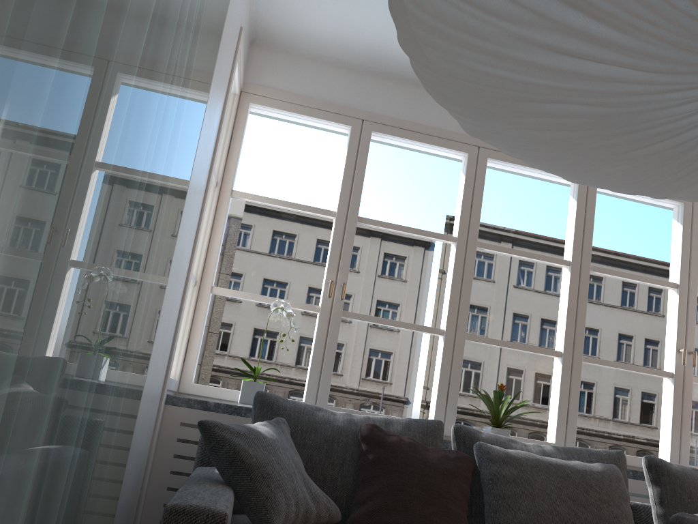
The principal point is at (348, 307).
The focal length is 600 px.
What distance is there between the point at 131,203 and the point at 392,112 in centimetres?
231

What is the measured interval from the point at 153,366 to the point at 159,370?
0.59ft

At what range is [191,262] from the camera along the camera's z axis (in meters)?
2.60

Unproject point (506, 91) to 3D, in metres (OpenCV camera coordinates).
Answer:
(0.30, -0.41, 1.16)

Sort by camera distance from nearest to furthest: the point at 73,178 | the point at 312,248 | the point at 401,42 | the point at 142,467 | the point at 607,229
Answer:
the point at 73,178 → the point at 401,42 → the point at 142,467 → the point at 607,229 → the point at 312,248

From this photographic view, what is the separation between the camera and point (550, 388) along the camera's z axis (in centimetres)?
5019

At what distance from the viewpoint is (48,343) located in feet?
3.39

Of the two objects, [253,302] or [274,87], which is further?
[253,302]

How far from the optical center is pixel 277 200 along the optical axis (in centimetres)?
323

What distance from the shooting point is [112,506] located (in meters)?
1.89

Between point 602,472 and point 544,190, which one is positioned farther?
point 544,190

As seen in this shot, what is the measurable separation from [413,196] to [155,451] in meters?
27.3

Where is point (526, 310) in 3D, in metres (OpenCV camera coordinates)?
(15.39, 0.30, 52.25)

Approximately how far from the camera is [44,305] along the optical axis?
0.98 metres

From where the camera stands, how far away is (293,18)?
3.11 meters

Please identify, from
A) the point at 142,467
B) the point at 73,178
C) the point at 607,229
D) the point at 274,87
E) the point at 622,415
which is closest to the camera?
the point at 73,178

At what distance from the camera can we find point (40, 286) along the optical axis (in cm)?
95

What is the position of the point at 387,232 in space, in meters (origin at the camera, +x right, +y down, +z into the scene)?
(3.79, -7.37, 59.27)

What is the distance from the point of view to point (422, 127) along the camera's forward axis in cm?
343

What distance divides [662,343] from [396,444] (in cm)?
5149

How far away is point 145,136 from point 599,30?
39.6 inches

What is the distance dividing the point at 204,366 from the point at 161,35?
59.2m

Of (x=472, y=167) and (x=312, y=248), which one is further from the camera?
(x=312, y=248)
